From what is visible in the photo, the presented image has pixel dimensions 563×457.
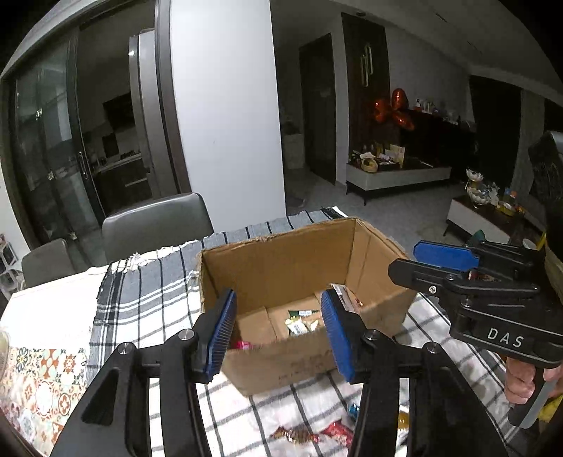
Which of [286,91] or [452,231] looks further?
[286,91]

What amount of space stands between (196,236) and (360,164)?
2.020 meters

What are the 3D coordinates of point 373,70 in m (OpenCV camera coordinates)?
(1.073, -1.921, 1.726)

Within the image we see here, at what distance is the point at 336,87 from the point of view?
6.690 ft

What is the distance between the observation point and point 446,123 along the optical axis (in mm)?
2254

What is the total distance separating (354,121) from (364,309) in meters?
2.483

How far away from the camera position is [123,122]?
232.9cm

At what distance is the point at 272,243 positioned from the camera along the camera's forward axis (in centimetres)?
28.2

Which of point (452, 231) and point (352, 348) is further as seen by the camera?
point (452, 231)

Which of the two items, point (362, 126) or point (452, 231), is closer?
point (452, 231)

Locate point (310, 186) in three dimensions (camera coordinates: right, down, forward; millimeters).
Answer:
(421, -706, 2802)

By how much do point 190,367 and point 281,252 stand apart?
0.236 metres

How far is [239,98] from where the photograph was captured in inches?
40.21

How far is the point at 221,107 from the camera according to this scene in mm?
1019

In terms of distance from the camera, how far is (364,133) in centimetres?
217.1

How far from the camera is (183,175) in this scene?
1.158 metres

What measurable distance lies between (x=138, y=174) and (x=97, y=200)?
6.019 feet

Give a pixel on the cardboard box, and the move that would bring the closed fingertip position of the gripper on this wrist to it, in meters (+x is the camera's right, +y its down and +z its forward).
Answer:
(282, 257), offset (0.005, -0.010, 0.169)
